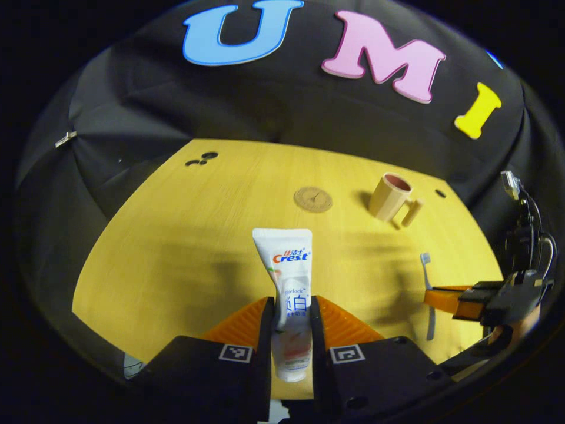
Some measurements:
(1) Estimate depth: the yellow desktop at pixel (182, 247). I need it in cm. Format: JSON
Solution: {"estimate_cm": 29.9}
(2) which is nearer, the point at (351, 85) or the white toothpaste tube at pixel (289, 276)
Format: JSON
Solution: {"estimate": "white toothpaste tube at pixel (289, 276)"}
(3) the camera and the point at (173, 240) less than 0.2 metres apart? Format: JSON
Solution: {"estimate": false}
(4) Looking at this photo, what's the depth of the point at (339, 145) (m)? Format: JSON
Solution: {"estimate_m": 0.601}
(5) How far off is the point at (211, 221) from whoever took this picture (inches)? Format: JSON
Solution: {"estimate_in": 13.8}
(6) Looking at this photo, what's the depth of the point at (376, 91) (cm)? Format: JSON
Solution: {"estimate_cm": 38.0}
